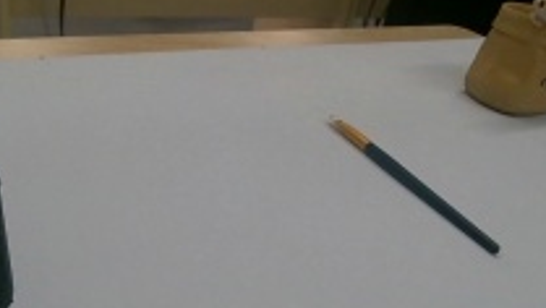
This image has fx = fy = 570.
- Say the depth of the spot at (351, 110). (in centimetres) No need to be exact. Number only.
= 43
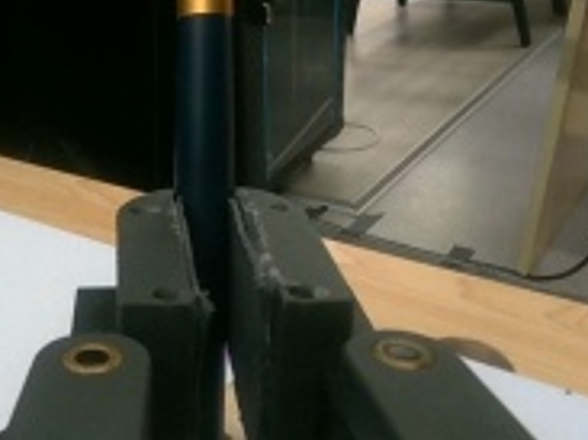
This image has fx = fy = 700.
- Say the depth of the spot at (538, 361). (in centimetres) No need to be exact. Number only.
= 38
